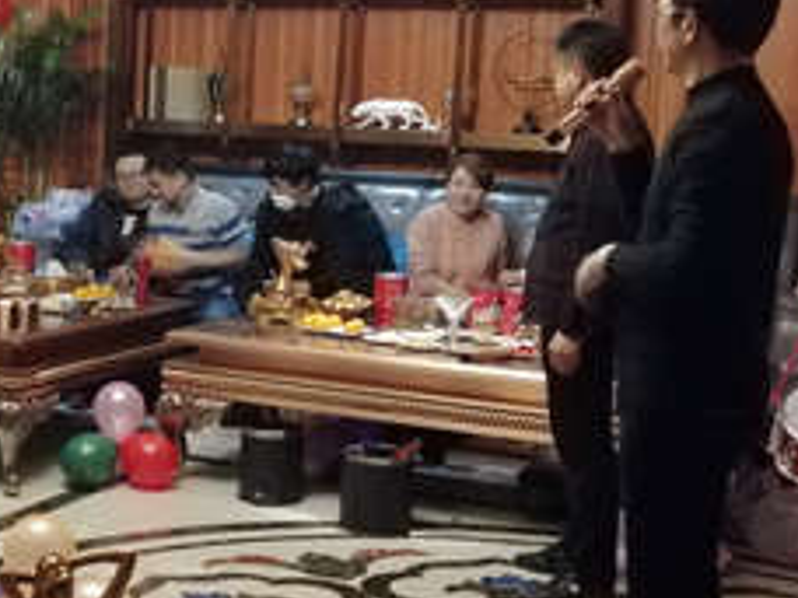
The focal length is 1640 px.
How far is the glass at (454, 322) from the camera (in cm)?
574.9
